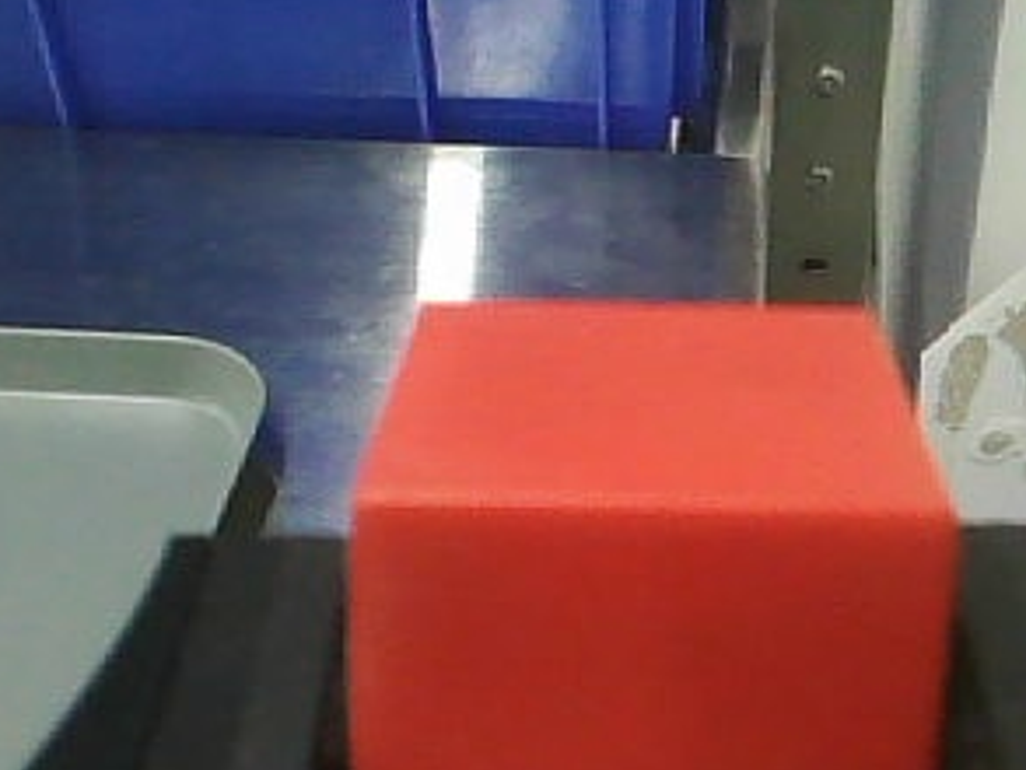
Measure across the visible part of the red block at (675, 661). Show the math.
Actual span ≈ 3.3 cm
Edges: (351, 661), (943, 661)
Span in the image = 943 − 351 = 592 px
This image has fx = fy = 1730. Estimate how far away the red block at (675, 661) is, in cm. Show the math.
Distance = focal length × actual span ÷ span in the image = 1730 × 3.3 ÷ 592 = 9.6 cm
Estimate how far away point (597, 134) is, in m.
0.629
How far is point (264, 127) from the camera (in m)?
0.634
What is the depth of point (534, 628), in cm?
9.3
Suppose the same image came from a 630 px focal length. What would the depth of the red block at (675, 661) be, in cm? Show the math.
Distance = focal length × actual span ÷ span in the image = 630 × 3.3 ÷ 592 = 3.5 cm
